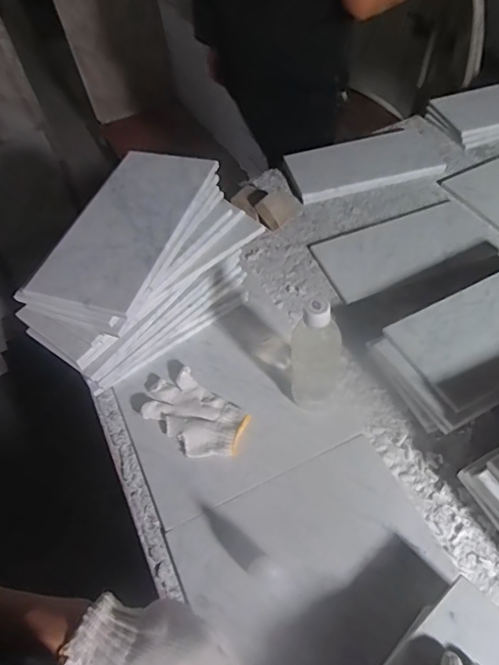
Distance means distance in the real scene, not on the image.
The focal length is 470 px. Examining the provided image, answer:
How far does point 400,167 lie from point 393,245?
10.23 inches

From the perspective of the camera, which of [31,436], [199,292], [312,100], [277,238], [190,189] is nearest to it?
[190,189]

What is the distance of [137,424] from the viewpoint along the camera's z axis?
0.70 meters

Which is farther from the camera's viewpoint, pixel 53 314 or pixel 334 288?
pixel 334 288

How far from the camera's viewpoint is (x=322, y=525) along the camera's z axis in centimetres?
59.7

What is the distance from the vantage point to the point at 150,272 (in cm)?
59.0

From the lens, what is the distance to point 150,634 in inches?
12.08

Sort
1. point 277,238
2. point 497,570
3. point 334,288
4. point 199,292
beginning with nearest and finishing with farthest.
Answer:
point 497,570 → point 199,292 → point 334,288 → point 277,238

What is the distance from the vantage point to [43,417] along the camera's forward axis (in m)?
1.86

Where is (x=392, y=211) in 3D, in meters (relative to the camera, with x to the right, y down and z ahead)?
(0.279, -0.236, 0.941)

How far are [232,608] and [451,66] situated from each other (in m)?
1.53

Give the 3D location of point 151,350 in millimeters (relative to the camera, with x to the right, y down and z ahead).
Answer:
(-157, 28, 743)

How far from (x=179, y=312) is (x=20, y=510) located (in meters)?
1.64

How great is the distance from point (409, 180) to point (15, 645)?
3.287 feet

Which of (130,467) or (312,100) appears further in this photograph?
(312,100)

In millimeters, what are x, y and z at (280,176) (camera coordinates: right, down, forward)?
(66, -343, 1045)

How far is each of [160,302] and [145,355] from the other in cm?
9.8

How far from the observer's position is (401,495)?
2.016ft

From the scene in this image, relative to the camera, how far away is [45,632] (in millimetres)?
303

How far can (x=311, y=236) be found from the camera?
36.43 inches

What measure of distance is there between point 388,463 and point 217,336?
1.068 ft

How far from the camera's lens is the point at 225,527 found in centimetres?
60.5

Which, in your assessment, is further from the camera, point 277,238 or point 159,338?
point 277,238
